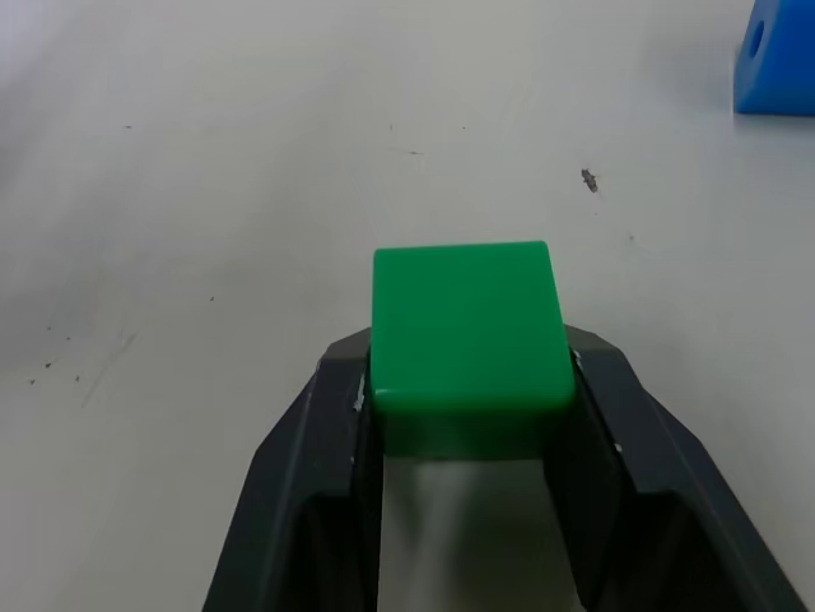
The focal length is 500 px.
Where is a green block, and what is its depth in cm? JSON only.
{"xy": [469, 335], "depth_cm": 7.2}
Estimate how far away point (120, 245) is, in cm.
14.0
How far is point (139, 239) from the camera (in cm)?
14.0
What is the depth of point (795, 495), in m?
0.082
